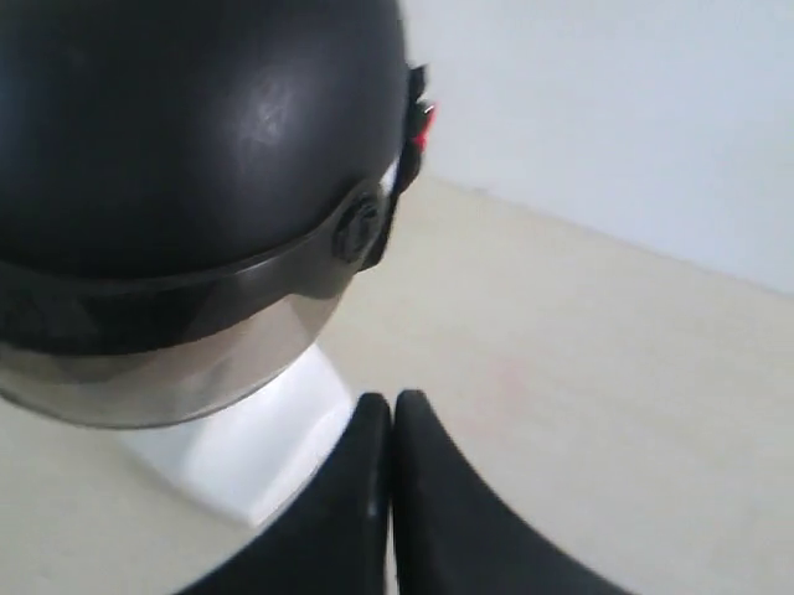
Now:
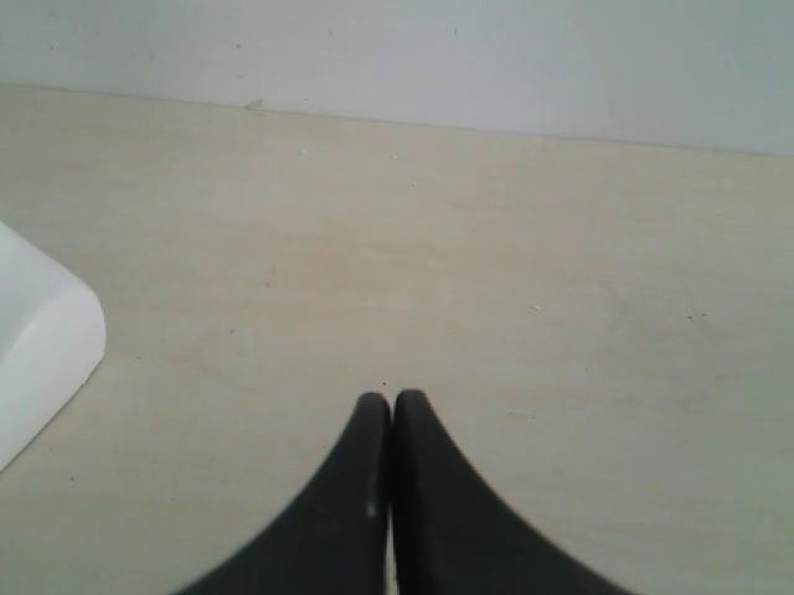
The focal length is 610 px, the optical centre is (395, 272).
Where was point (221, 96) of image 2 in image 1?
[457, 182]
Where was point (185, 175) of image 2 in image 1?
[418, 265]
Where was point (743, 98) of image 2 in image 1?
out of view
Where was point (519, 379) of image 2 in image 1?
[650, 550]
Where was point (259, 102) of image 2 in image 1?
[487, 194]
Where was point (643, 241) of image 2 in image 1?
out of view
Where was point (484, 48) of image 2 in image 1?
[703, 203]
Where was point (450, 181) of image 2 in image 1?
[638, 321]
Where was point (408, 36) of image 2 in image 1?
[633, 177]
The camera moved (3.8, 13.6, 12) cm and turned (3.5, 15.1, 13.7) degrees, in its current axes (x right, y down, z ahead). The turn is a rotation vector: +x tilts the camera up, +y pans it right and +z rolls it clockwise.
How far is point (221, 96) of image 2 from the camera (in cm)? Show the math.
Same point in image 1: (457, 182)
Lens distortion: small
With the camera's turn undone = (457, 182) rotated by (-3.5, -15.1, -13.7) degrees = (278, 226)
Shift in y = 226 - 96 = 130 px
Pixels from centre = 226 - 272 = -46 px
Depth = (focal length * move down - pixels from centre * move ahead) / shift = (610 * 13.6 - (-46) * 12) / 130 = (8296 - (-552)) / 130 = 8848 / 130 = 68.1 cm
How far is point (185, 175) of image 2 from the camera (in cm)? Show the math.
Same point in image 1: (418, 265)
Lens distortion: small
With the camera's turn undone = (418, 265) rotated by (-3.5, -15.1, -13.7) degrees = (258, 317)
Shift in y = 317 - 175 = 142 px
Pixels from centre = 317 - 272 = 45 px
Depth = (focal length * move down - pixels from centre * move ahead) / shift = (610 * 13.6 - 45 * 12) / 142 = (8296 - 540) / 142 = 7756 / 142 = 54.6 cm
